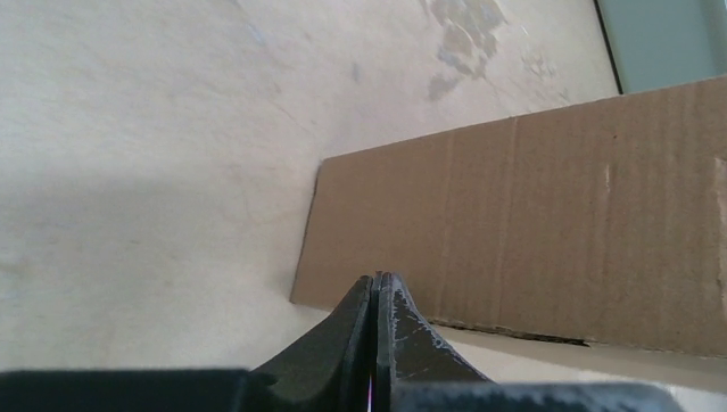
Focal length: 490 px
How much farther off is the point at (520, 230) than the point at (357, 379) (centimeters)?
Answer: Looks like 3.4 centimeters.
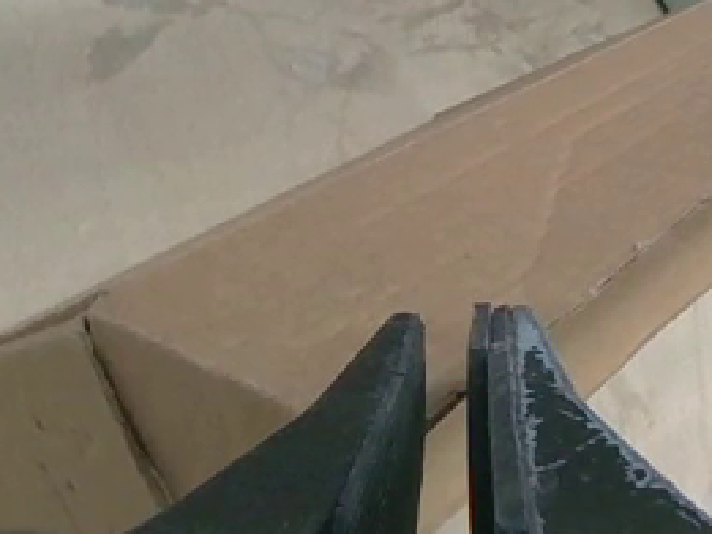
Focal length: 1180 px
How much farther off is the point at (615, 401) than the point at (129, 47) (centimeters)?
Answer: Looks like 9.4 centimeters.
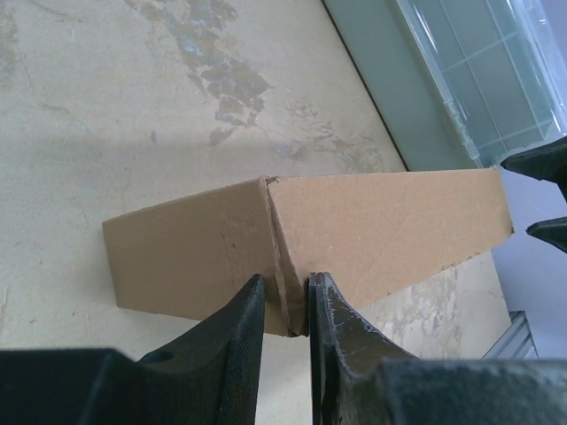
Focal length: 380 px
How much farther off is the point at (443, 61) than the point at (77, 165) (centimeters)?
Answer: Looks like 18.3 centimeters.
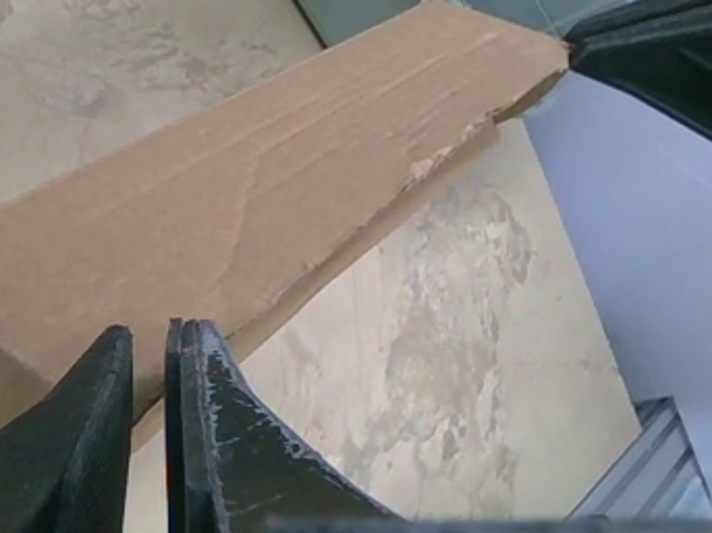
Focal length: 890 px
How much farther off is the point at (698, 34) than the point at (266, 417) (centimeters)?
Answer: Looks like 22.2 centimeters.
